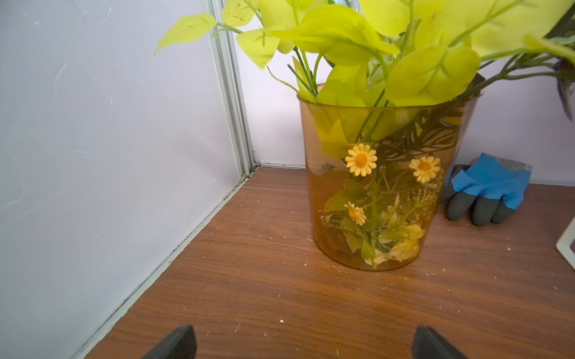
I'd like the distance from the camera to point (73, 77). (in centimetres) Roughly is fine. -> 25 cm or so.
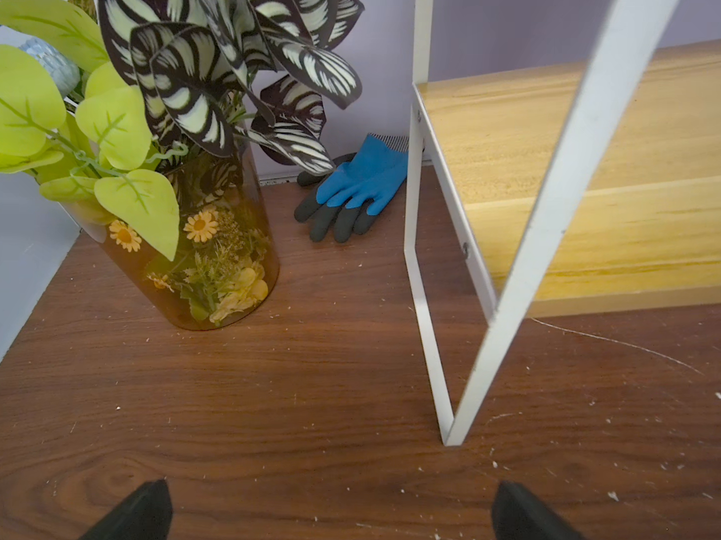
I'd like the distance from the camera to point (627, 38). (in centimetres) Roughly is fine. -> 8 cm or so.
